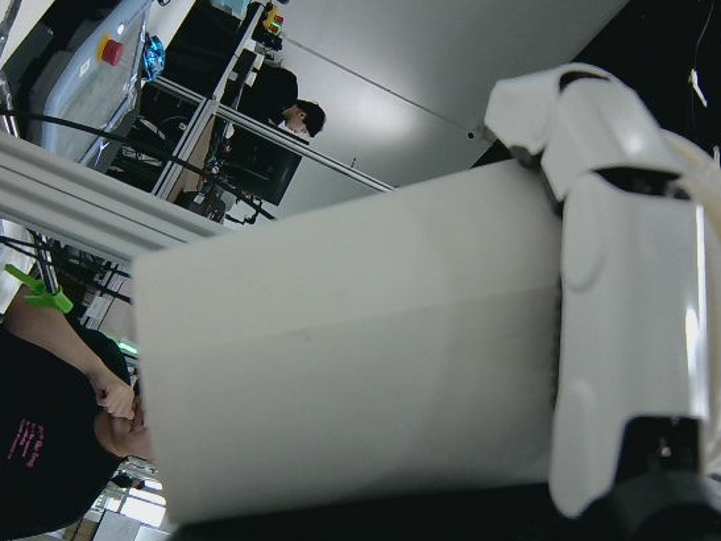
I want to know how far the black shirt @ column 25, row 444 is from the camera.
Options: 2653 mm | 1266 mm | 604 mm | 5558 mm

1266 mm

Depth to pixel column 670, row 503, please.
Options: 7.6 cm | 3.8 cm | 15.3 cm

7.6 cm

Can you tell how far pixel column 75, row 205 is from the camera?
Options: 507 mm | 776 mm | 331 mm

507 mm

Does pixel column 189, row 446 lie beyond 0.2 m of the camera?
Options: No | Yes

No

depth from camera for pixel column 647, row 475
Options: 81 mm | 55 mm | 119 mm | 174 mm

81 mm

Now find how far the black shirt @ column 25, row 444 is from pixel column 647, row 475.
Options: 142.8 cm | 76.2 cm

142.8 cm

